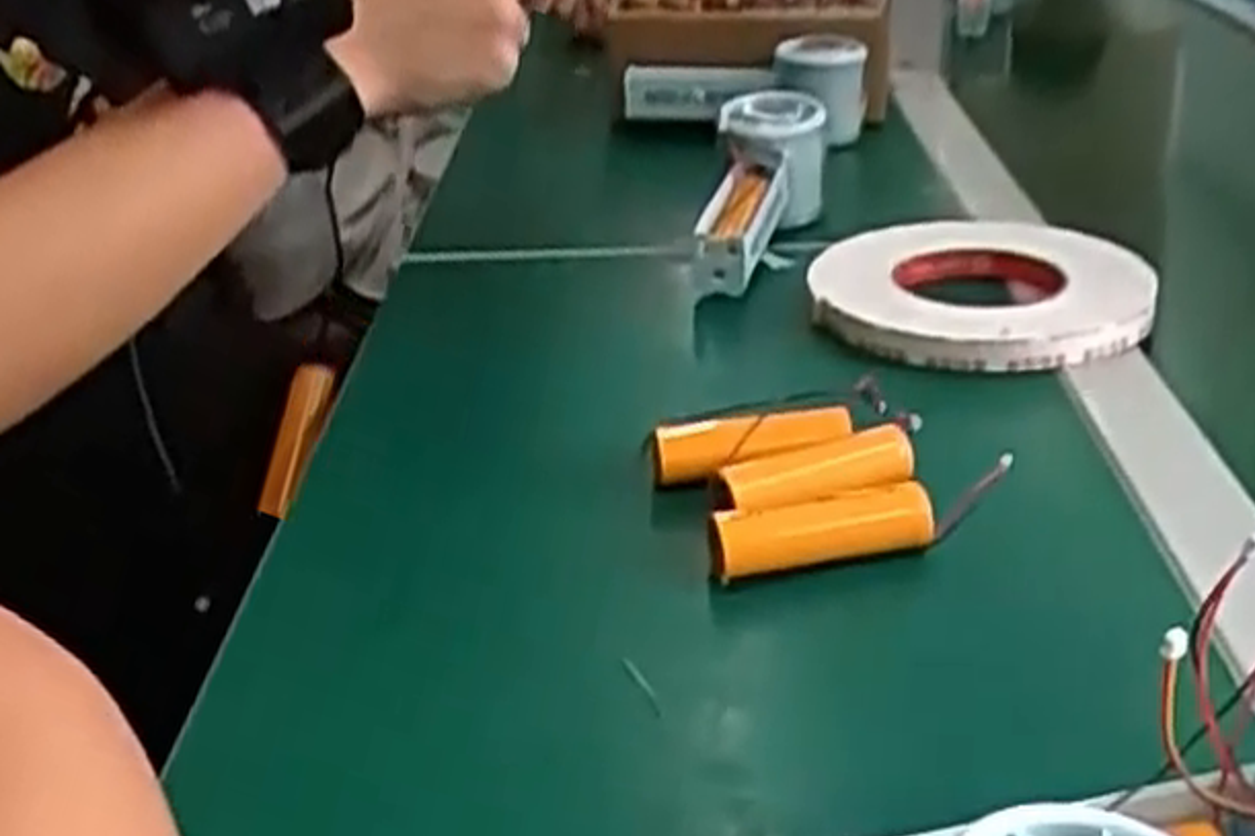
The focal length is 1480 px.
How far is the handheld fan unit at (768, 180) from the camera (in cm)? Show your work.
Opposite edges: (782, 89), (736, 298)
Real span ≈ 10.6 cm
Span in pixels = √((782 - 736)² + (298 - 89)²) = 214 px
Distance = focal length × real span / span in pixels = 1480 × 10.6 / 214 = 73.3 cm
